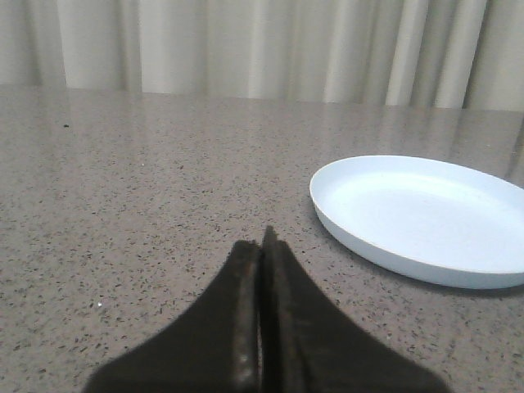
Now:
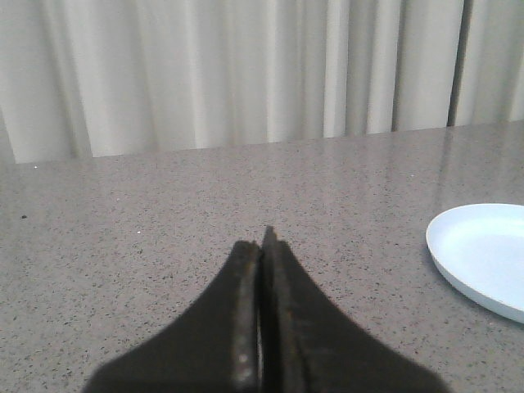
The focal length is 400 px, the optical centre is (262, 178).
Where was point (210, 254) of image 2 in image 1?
[256, 181]
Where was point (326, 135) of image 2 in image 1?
[388, 102]
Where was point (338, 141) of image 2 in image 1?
[402, 110]
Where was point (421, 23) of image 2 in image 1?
out of view
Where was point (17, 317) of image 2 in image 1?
[44, 202]
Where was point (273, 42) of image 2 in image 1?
out of view
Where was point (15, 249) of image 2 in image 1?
[53, 150]
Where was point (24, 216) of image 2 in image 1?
[67, 127]
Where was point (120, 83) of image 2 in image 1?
[180, 17]
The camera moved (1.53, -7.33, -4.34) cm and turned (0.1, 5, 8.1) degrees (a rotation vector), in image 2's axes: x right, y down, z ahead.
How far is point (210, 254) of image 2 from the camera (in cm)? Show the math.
Match in image 1: (256, 181)
Lens distortion: small
Corrected for the turn = (256, 181) rotated by (-0.1, -5, -8.1) degrees = (222, 185)
Parallax in y = 185 - 254 = -69 px
Pixels from centre = 185 - 178 = 7 px
Depth = (focal length * move down - pixels from centre * move ahead) / parallax = (400 * (-7.33) - 7 * (-4.34)) / (-69) = (-2932 - (-30.38)) / (-69) = -2901.62 / (-69) = 42.1 cm
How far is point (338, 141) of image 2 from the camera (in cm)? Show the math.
Match in image 1: (402, 110)
Lens distortion: small
Corrected for the turn = (402, 110) rotated by (-0.1, -5, -8.1) degrees = (353, 96)
Parallax in y = 96 - 141 = -45 px
Pixels from centre = 96 - 178 = -82 px
Depth = (focal length * move down - pixels from centre * move ahead) / parallax = (400 * (-7.33) - (-82) * (-4.34)) / (-45) = (-2932 - 355.88) / (-45) = -3287.88 / (-45) = 73.1 cm
